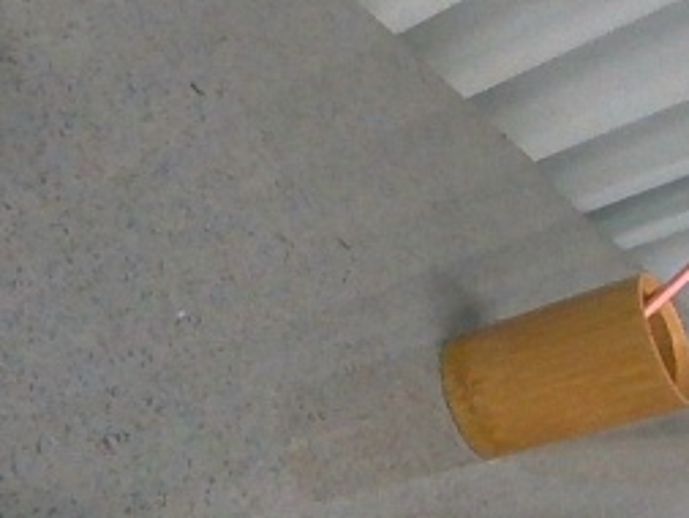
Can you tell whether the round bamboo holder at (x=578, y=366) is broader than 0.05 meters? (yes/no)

Yes.

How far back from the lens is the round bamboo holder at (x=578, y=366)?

60.4 centimeters.

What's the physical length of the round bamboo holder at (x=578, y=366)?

14.3 centimeters.

